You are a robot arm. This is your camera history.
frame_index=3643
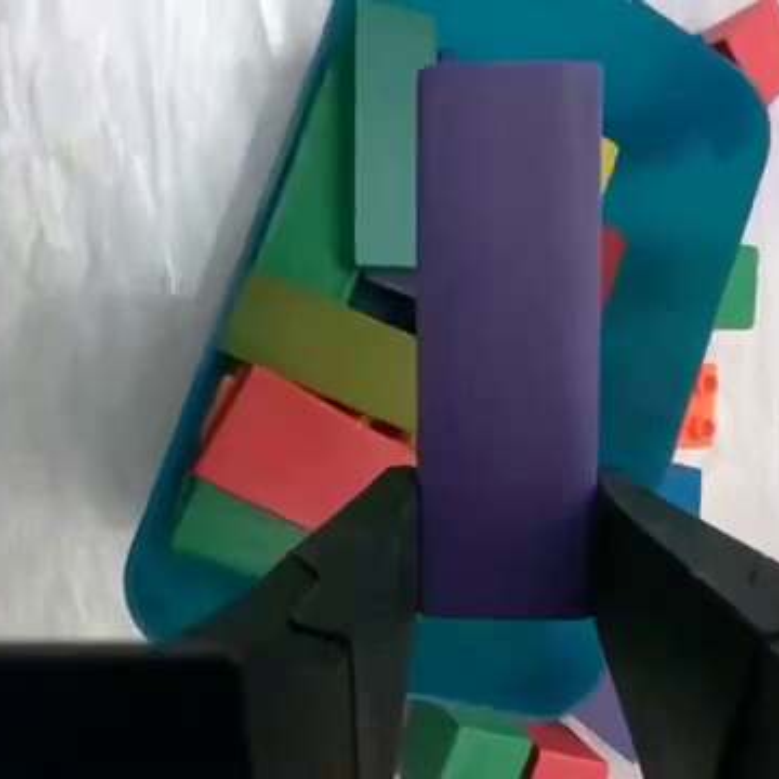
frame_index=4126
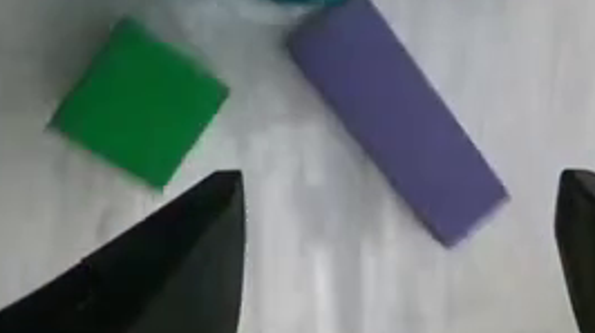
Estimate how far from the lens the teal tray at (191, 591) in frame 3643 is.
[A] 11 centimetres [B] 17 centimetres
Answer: [B]
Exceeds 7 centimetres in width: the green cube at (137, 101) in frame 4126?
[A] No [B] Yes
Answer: [A]
